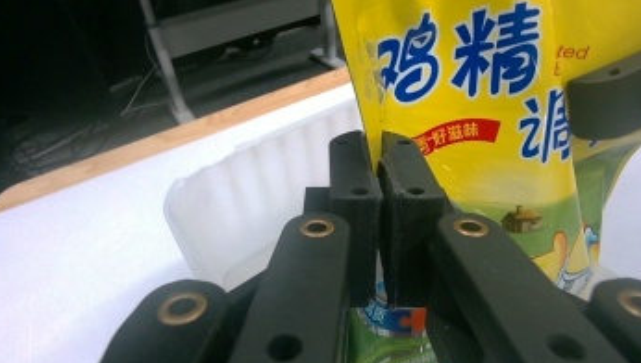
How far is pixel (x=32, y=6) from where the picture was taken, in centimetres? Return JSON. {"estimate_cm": 130.3}
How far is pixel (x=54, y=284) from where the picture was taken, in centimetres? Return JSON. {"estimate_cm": 26.3}
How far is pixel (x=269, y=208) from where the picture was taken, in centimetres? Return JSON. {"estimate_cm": 22.7}
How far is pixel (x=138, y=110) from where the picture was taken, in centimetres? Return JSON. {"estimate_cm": 176.9}
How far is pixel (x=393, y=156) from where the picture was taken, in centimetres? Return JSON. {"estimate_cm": 9.6}
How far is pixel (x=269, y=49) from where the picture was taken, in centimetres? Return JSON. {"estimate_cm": 215.0}
